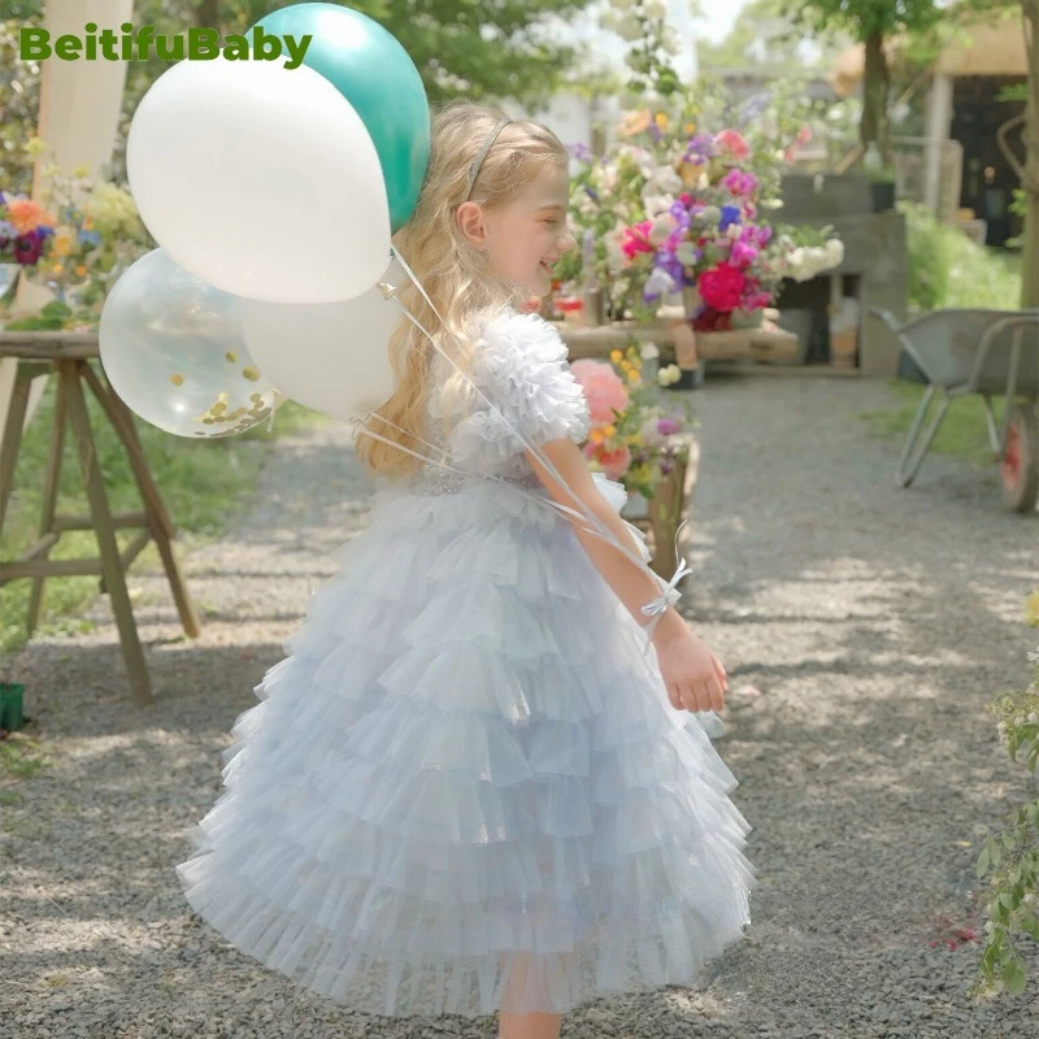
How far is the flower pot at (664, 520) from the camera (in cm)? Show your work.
Edge pixels: (674, 461), (669, 579)
True span ≈ 37.4 cm
Span in the image = √((674 - 669)² + (579 - 461)²) = 118 px
Focal length ≈ 1410 px
Distance from the camera = focal length × true span / span in the image = 1410 × 37.4 / 118 = 446.9 cm
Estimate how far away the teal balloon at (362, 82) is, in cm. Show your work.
Edge pixels: (262, 17), (413, 213)
True span ≈ 32.9 cm
Span in the image = √((413 - 262)² + (213 - 17)²) = 247 px
Distance from the camera = focal length × true span / span in the image = 1410 × 32.9 / 247 = 187.8 cm
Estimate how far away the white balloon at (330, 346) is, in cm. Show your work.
Edge pixels: (240, 319), (401, 319)
True span ≈ 22.8 cm
Span in the image = 401 - 240 = 161 px
Distance from the camera = focal length × true span / span in the image = 1410 × 22.8 / 161 = 199.7 cm
